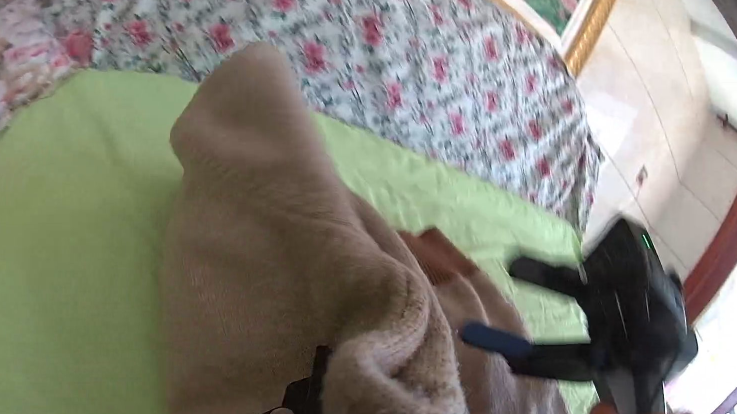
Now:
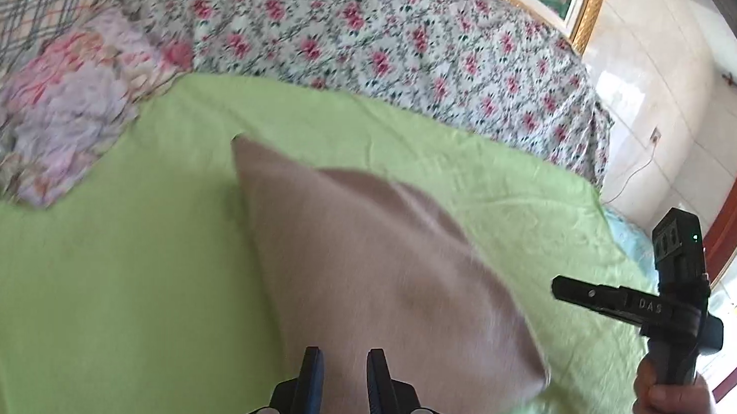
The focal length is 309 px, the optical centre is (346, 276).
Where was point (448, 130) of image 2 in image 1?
[398, 152]
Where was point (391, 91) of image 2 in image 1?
[326, 97]
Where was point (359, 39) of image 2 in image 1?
[287, 24]
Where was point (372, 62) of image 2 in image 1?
[302, 55]
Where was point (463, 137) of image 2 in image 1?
[419, 163]
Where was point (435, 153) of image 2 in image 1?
[371, 182]
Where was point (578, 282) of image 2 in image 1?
moved
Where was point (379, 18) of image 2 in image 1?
out of view
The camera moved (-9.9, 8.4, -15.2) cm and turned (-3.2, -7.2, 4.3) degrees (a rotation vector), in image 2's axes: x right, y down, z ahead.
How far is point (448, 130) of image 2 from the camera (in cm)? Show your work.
Match in image 1: (398, 152)
Lens distortion: too large to triangulate
Depth by eye ~ 62.6 cm
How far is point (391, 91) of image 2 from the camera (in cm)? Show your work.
Match in image 1: (326, 97)
Lens distortion: too large to triangulate
Depth by eye ~ 58.6 cm
